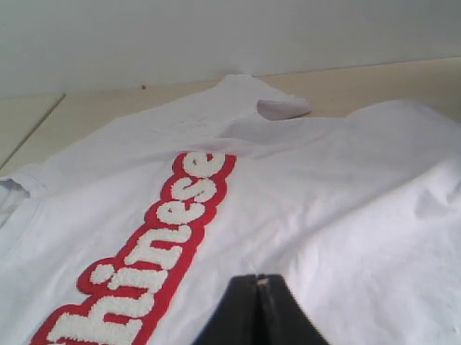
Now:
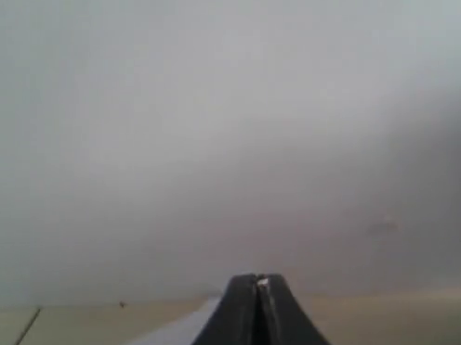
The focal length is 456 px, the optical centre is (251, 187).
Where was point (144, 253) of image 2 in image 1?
[157, 25]
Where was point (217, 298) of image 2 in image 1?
[234, 75]
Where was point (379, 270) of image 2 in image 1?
[401, 29]
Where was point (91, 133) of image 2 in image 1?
out of view
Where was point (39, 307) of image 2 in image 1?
[62, 95]
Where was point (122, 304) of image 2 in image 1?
[143, 87]
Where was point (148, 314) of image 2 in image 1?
[167, 93]
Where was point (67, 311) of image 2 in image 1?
[89, 95]
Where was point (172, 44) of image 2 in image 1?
out of view
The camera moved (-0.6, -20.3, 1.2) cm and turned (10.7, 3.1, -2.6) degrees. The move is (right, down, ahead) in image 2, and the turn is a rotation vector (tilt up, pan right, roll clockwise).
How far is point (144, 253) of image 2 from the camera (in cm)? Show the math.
In image 1: (157, 25)
Lens distortion: small
Without the rotation = (157, 25) rotated by (-10.7, -3.1, 2.6) degrees = (141, 110)
Parallax in y = 110 - 253 = -143 px
Pixels from centre = 110 - 187 = -77 px
Depth = (focal length * move down - pixels from centre * move ahead) / parallax = (456 * (-20.3) - (-77) * 1.2) / (-143) = (-9256.8 - (-92.4)) / (-143) = -9164.4 / (-143) = 64.1 cm
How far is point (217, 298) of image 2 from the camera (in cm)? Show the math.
In image 1: (234, 75)
Lens distortion: small
Without the rotation = (234, 75) rotated by (-10.7, -3.1, 2.6) degrees = (213, 161)
Parallax in y = 161 - 298 = -137 px
Pixels from centre = 161 - 187 = -26 px
Depth = (focal length * move down - pixels from centre * move ahead) / parallax = (456 * (-20.3) - (-26) * 1.2) / (-137) = (-9256.8 - (-31.2)) / (-137) = -9225.6 / (-137) = 67.3 cm
